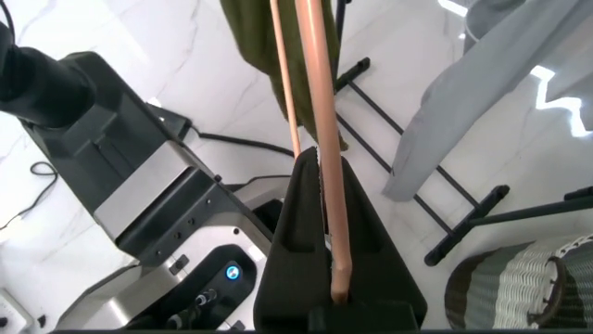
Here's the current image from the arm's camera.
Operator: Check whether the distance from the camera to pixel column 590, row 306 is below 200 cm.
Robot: yes
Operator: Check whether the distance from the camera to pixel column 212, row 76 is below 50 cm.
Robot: no
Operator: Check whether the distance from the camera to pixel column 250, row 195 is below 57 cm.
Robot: no
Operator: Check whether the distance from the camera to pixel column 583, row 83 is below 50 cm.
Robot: no
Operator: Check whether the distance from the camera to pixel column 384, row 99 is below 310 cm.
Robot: yes
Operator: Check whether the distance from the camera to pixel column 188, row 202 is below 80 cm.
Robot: yes
